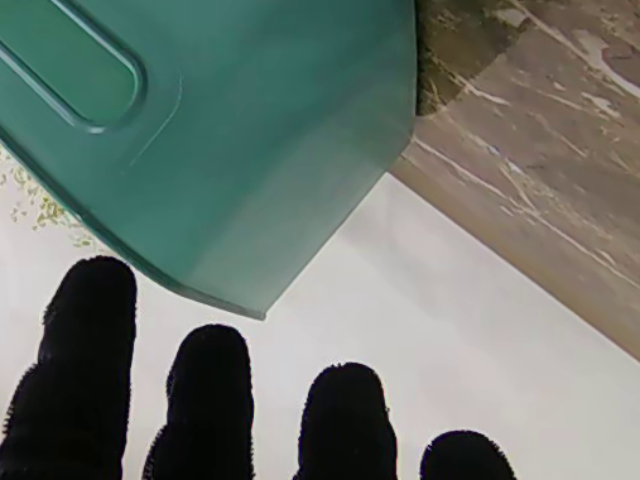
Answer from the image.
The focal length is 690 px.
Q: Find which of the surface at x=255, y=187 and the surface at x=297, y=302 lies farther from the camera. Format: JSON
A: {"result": "surface at x=297, y=302"}
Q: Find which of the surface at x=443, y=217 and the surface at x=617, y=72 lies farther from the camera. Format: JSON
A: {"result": "surface at x=443, y=217"}
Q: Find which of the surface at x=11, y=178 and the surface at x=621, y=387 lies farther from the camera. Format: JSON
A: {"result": "surface at x=11, y=178"}
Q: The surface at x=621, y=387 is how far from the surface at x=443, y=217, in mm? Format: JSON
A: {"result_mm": 172}
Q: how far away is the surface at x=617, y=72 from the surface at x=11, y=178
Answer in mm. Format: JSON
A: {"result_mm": 625}
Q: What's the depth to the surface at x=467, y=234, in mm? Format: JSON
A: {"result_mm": 596}
